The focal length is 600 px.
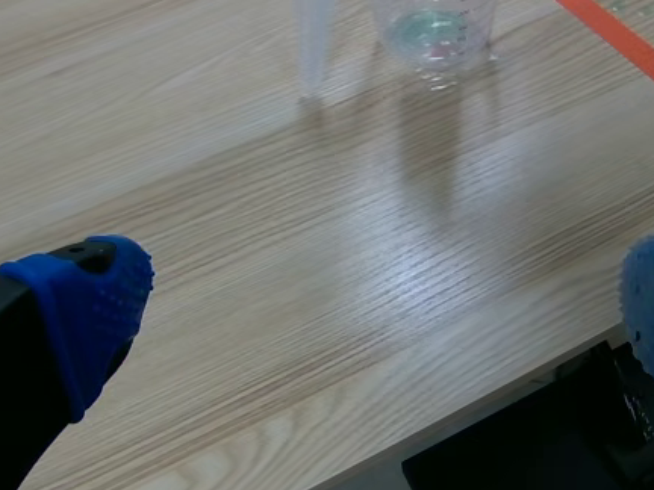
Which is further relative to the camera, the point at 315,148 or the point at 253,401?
the point at 315,148

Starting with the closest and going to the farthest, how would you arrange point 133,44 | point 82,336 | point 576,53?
point 82,336
point 576,53
point 133,44

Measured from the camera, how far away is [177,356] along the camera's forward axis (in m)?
0.297

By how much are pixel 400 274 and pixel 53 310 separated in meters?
0.231

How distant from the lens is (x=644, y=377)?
460mm

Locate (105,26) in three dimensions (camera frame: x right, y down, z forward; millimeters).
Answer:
(-168, -166, 449)

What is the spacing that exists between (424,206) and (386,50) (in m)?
0.130

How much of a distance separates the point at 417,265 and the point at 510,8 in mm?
214

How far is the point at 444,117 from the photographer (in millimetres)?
357

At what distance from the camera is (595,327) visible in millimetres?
276

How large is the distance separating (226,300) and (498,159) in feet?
0.556

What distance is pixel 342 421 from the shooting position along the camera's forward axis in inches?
10.59

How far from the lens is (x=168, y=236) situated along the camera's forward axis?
0.336m

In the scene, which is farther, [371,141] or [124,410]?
[371,141]

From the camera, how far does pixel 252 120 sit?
376 mm

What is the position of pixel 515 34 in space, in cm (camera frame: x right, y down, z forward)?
(12.5, -14.0, 38.8)

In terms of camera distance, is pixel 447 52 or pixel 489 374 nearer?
pixel 489 374

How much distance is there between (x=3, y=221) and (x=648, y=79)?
15.61 inches

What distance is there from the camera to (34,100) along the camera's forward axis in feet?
1.358

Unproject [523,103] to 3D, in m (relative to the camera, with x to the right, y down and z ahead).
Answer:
(0.118, -0.085, 0.354)

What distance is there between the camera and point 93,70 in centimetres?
42.3

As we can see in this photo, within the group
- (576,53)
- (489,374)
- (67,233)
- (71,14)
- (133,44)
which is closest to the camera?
(489,374)

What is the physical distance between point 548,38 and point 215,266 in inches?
10.15
